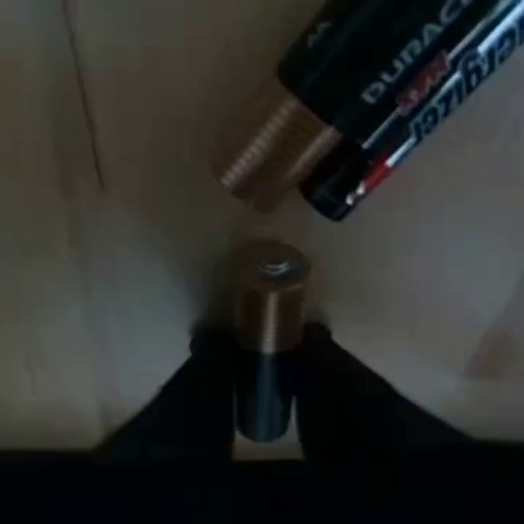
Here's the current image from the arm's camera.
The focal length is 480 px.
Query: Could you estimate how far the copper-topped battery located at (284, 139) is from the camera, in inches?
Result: Close to 2.4 in.
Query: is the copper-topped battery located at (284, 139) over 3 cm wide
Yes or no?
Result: No.
